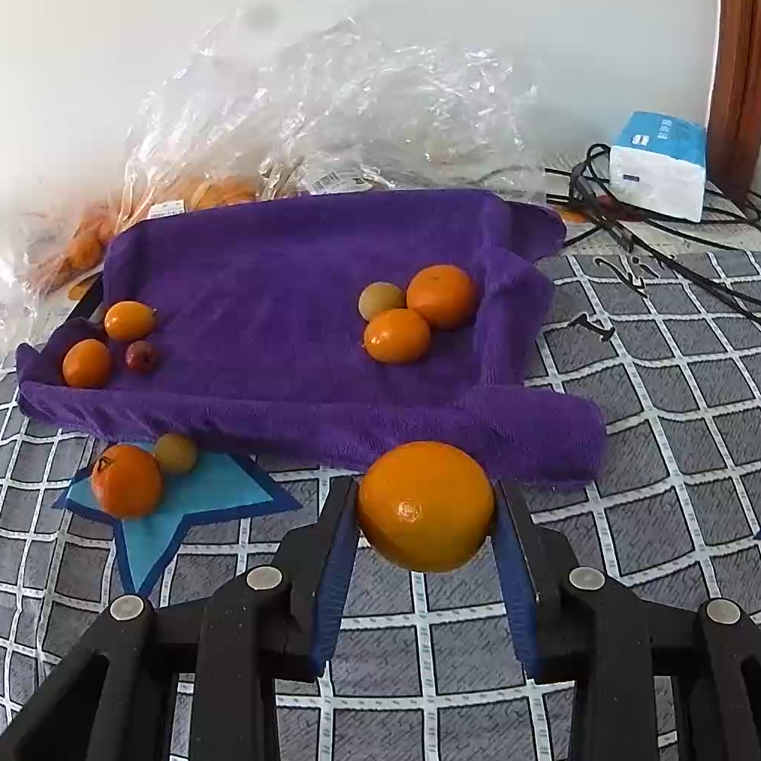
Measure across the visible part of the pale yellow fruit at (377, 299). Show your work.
Real size ≈ 2.8 cm
Opposite edges: (358, 307), (401, 289)
Size in pixels = √((401 - 358)² + (307 - 289)²) = 47 px
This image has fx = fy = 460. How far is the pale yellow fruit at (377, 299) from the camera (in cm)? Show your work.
Depth = focal length · real size / size in pixels = 460 · 2.8 / 47 = 27.4 cm
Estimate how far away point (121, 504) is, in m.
0.197
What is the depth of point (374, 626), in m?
0.175
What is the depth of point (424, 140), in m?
0.397
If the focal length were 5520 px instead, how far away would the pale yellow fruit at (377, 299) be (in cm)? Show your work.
Depth = focal length · real size / size in pixels = 5520 · 2.8 / 47 = 328.9 cm
